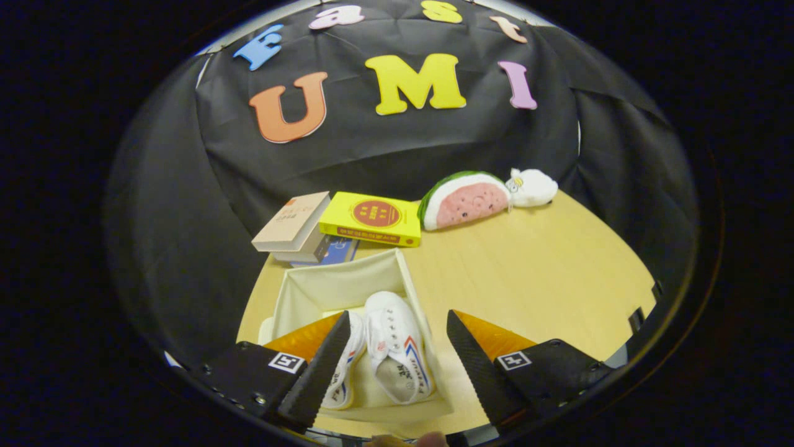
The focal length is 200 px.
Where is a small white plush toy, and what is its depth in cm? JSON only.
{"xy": [530, 185], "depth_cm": 53.7}
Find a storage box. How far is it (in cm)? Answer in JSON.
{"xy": [326, 289], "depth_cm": 30.3}
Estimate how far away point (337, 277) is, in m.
0.288
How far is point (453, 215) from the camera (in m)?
0.528
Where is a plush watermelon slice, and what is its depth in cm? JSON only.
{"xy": [469, 196], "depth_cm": 51.3}
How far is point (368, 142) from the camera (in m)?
0.672
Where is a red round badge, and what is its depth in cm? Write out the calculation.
Location: (376, 213)
Opposite edges: (353, 211), (400, 216)
Apparent span = √((400 − 353)² + (216 − 211)²) = 47 px
Actual span ≈ 13.1 cm
Depth = focal length × actual span / apparent span = 200 × 13.1 / 47 = 55.7 cm
